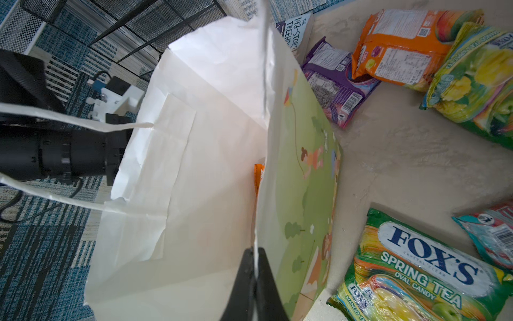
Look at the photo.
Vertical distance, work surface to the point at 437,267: 0.028 m
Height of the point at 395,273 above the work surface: 0.031 m
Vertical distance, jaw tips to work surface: 0.241 m
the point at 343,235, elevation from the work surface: 0.000 m
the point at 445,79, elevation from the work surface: 0.047 m
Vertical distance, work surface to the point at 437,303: 0.031 m
